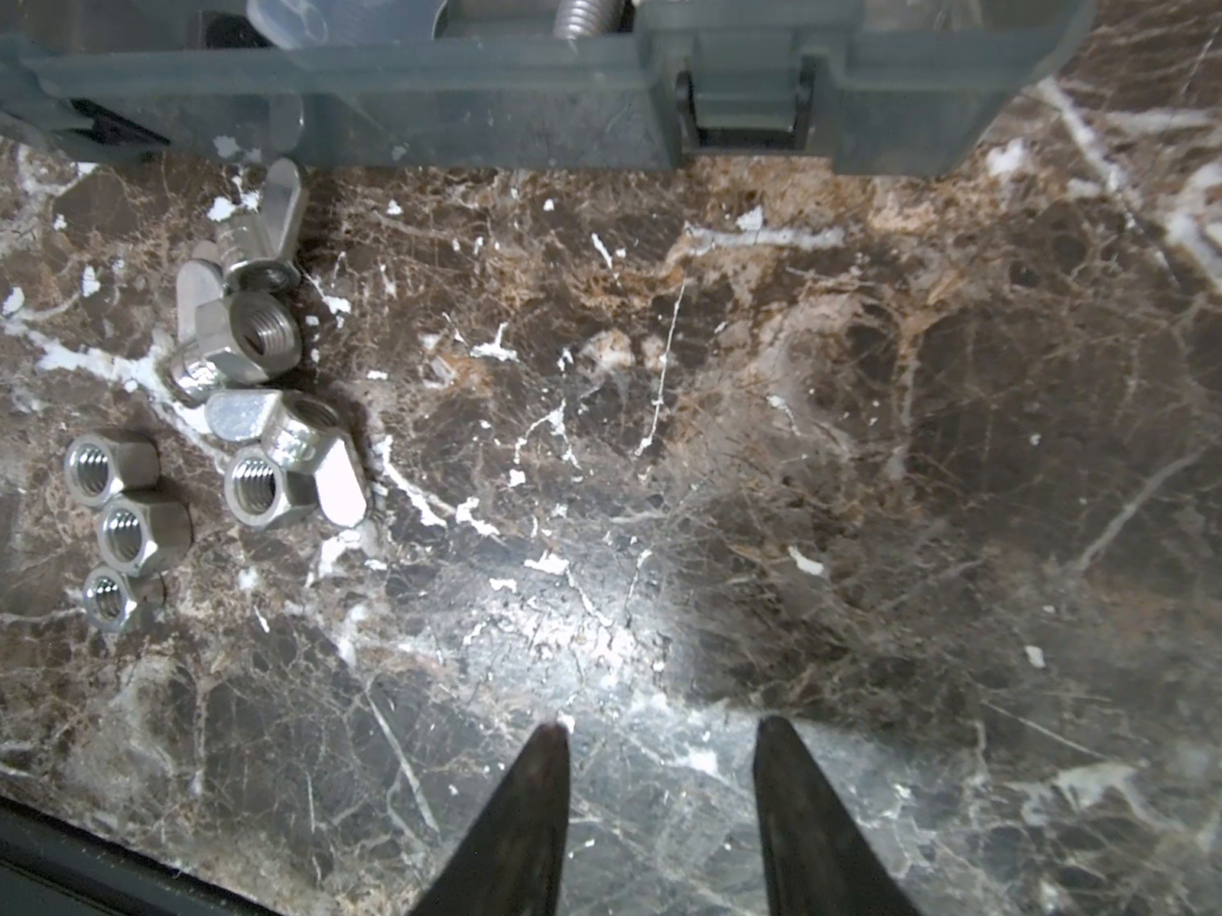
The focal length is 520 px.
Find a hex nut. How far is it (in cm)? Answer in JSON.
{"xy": [121, 600], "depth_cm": 18.3}
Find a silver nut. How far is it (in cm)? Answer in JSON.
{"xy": [111, 463], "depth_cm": 17.1}
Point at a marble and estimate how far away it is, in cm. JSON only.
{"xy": [937, 469], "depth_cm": 13.0}
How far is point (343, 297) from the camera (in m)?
0.166
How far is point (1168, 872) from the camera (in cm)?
12.1
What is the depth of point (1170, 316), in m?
0.119
